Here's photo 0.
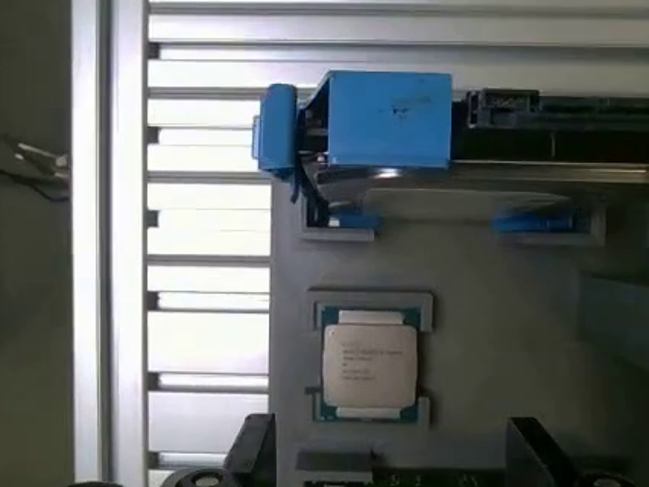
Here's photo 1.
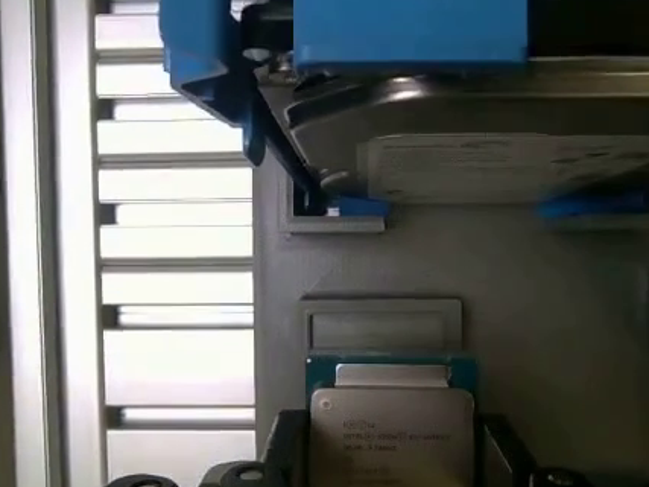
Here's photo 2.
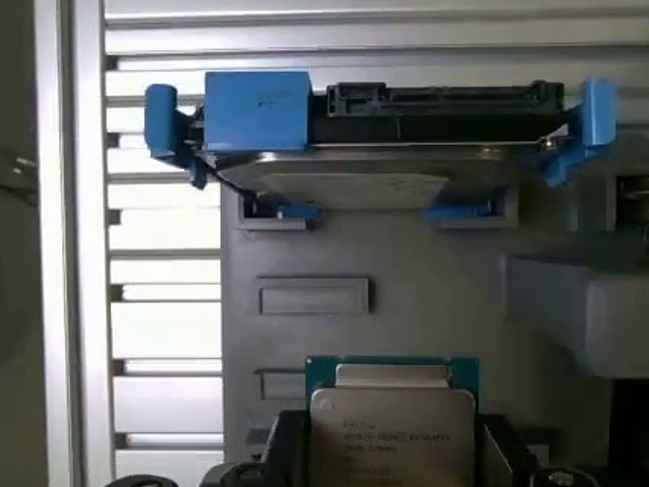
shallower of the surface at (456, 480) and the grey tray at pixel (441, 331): The surface at (456, 480).
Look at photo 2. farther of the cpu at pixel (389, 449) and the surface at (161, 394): The surface at (161, 394).
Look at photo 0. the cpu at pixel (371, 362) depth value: 27 cm.
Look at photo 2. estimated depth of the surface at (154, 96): 14 cm.
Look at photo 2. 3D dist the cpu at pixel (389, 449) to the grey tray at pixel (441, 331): 17 cm.
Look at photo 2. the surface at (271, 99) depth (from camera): 15 cm.
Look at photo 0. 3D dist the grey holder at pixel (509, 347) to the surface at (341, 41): 16 cm.
